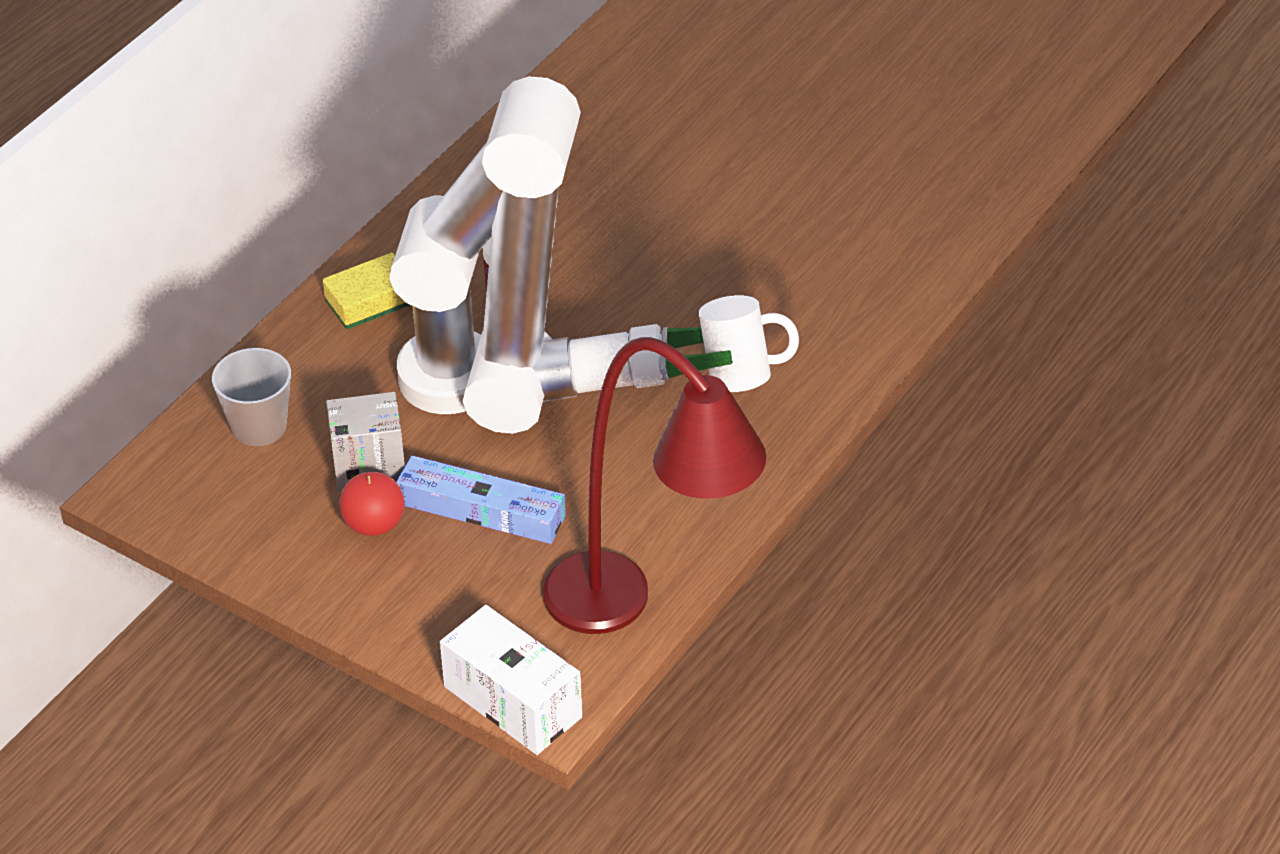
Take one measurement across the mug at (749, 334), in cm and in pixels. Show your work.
True span: about 9.8 cm
Edge pixels: (743, 296), (759, 385)
Span in pixels = sqrt((759 - 743)^2 + (385 - 296)^2) = 90 px
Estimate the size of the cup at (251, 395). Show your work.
True span: about 10.8 cm
Edge pixels: (251, 348), (251, 445)
Span in pixels = 445 - 348 = 97 px
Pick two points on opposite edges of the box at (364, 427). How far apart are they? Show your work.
True span: about 8.1 cm
Edge pixels: (361, 396), (370, 471)
Span in pixels = sqrt((370 - 361)^2 + (471 - 396)^2) = 76 px
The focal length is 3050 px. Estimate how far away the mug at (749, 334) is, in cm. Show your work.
Depth = focal length * true span / span in pixels = 3050 * 9.8 / 90 = 332.1 cm
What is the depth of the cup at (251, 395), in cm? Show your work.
Depth = focal length * true span / span in pixels = 3050 * 10.8 / 97 = 339.6 cm
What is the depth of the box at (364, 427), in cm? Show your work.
Depth = focal length * true span / span in pixels = 3050 * 8.1 / 76 = 325.1 cm
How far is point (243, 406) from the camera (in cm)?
330.9
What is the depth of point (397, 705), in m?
3.884
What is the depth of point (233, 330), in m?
3.919
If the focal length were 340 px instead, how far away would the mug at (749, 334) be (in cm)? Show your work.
Depth = focal length * true span / span in pixels = 340 * 9.8 / 90 = 37.0 cm
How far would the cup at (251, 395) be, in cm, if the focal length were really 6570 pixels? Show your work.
Depth = focal length * true span / span in pixels = 6570 * 10.8 / 97 = 731.5 cm
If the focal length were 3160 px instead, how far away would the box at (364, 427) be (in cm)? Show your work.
Depth = focal length * true span / span in pixels = 3160 * 8.1 / 76 = 336.8 cm
